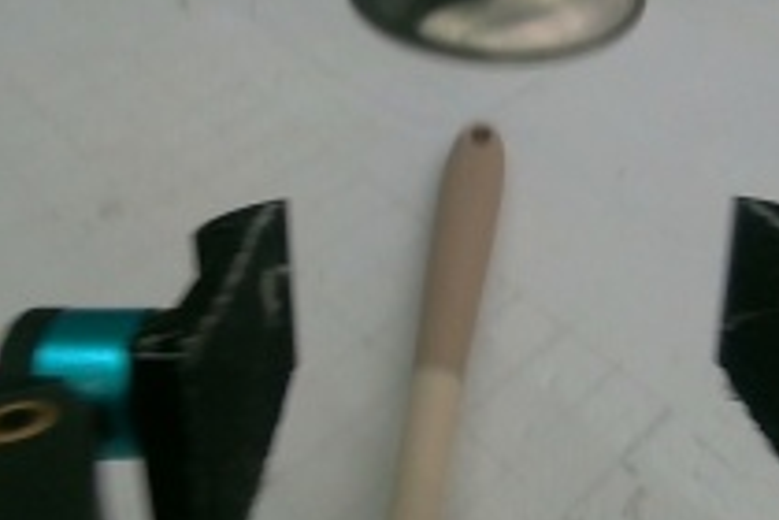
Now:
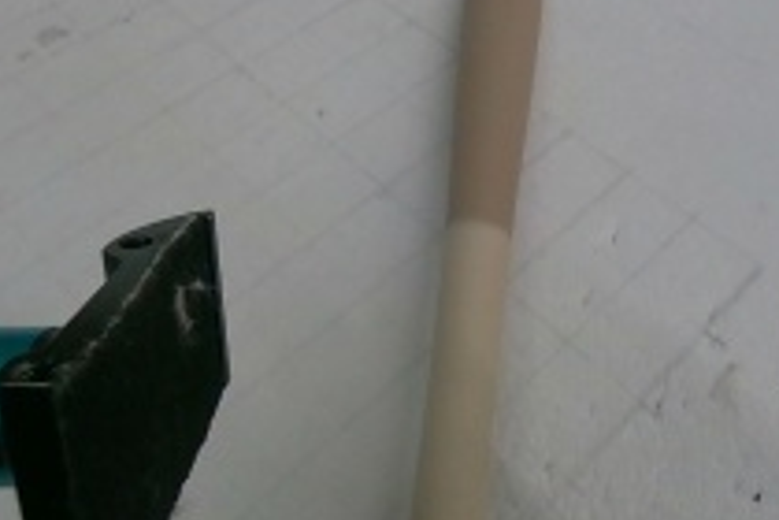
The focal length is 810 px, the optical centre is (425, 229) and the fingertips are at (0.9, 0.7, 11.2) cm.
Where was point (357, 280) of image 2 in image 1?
[341, 413]
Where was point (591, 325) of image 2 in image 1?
[528, 454]
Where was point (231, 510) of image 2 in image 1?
out of view
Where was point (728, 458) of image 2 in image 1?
out of view
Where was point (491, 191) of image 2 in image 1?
[451, 340]
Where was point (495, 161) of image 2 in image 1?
[454, 319]
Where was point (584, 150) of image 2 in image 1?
[530, 309]
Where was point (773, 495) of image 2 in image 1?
out of view
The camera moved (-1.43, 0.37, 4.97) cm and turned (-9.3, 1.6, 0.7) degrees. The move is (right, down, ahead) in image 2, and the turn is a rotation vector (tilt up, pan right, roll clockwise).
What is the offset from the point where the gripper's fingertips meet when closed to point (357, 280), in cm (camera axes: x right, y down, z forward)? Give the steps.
Match in image 1: (341, 413)
Lens distortion: small
Corrected for the turn = (341, 413) rotated by (9.3, -1.6, -0.7) degrees = (322, 280)
Shift in x = 322 − 357 = -35 px
Pixels from centre = 322 − 425 = -103 px
Depth = (focal length × move right − pixels from centre × move ahead) ÷ shift = (810 × (-1.43) − (-103) × 4.97) ÷ (-35) = (-1158.3 − (-511.91)) ÷ (-35) = -646.39 ÷ (-35) = 18.5 cm
Right of the camera = (x − centre x) × depth ÷ focal length = (357 − 425) × 18.5 ÷ 810 = -1.6 cm
Down from the camera = (y − centre y) × depth ÷ focal length = (280 − 229) × 18.5 ÷ 810 = 1.2 cm
From the fingertips = (right, down, depth) − fingertips = (-1.6, 1.2, 18.5) − (0.9, 0.7, 11.2) = (-2.5, 0.5, 7.3) cm
Would the fingertips close on that exact spot? no
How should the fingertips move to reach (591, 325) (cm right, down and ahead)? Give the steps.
Match in image 1: (528, 454)
Lens distortion: small
Corrected for the turn = (528, 454) rotated by (9.3, -1.6, -0.7) degrees = (504, 316)
Shift in x = 504 − 591 = -87 px
Pixels from centre = 504 − 425 = 79 px
Depth = (focal length × move right − pixels from centre × move ahead) ÷ shift = (810 × (-1.43) − 79 × 4.97) ÷ (-87) = (-1158.3 − 392.63) ÷ (-87) = -1550.93 ÷ (-87) = 17.8 cm
Right of the camera = (x − centre x) × depth ÷ focal length = (591 − 425) × 17.8 ÷ 810 = 3.6 cm
Down from the camera = (y − centre y) × depth ÷ focal length = (325 − 229) × 17.8 ÷ 810 = 2.1 cm
From the fingertips = (right, down, depth) − fingertips = (3.6, 2.1, 17.8) − (0.9, 0.7, 11.2) = (2.7, 1.4, 6.6) cm
Would the fingertips close on that exact spot? no
